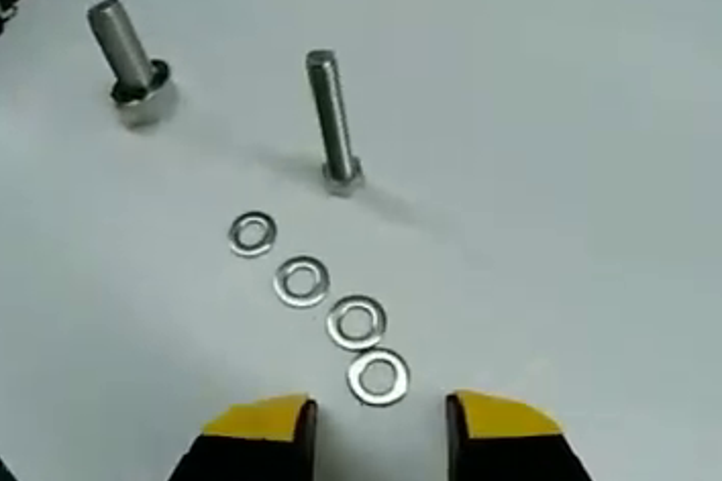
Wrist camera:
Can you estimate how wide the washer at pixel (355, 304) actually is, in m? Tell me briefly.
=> I'd estimate 0.020 m.
